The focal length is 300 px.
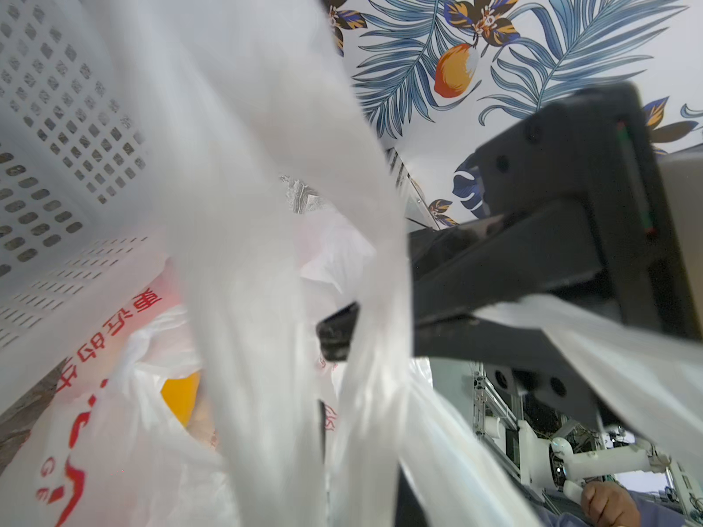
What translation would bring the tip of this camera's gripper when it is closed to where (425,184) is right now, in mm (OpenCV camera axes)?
(187, -234, 642)

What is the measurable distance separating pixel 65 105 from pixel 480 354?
0.903ft

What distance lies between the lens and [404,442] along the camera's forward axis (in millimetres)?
77

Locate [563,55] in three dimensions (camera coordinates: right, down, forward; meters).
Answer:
(0.349, -0.320, 0.481)

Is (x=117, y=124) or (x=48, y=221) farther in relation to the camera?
(x=48, y=221)

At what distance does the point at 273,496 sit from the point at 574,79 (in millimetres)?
681

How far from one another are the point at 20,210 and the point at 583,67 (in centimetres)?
73.1

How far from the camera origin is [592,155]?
8.2 cm

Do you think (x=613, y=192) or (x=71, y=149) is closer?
(x=613, y=192)

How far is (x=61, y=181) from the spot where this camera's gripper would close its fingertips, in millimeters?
267

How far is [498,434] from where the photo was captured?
81.9cm

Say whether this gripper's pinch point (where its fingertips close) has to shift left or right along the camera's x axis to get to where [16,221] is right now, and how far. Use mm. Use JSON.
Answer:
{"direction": "left", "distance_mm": 227}

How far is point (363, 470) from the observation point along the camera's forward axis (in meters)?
0.07

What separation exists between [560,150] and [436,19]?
0.56 meters

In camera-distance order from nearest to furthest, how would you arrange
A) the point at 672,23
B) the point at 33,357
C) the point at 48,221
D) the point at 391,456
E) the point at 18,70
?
the point at 391,456 < the point at 33,357 < the point at 18,70 < the point at 48,221 < the point at 672,23

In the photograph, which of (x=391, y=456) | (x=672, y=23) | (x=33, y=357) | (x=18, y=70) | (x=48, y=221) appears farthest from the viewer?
(x=672, y=23)

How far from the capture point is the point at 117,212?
0.22 metres

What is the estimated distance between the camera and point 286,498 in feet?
0.21

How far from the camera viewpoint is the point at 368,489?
0.07 m

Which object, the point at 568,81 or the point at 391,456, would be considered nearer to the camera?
the point at 391,456

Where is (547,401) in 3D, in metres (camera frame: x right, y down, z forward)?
(0.068, 0.045, 0.108)

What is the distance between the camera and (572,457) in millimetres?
860

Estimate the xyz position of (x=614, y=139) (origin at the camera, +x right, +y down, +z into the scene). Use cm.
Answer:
(7.3, -3.2, 8.3)

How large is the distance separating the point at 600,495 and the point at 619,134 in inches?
41.69

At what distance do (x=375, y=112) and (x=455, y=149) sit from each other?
19.5 centimetres

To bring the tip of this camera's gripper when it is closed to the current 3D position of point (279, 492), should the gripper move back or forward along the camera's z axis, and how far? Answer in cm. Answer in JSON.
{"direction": "back", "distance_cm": 3.4}

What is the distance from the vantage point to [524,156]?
0.10 m
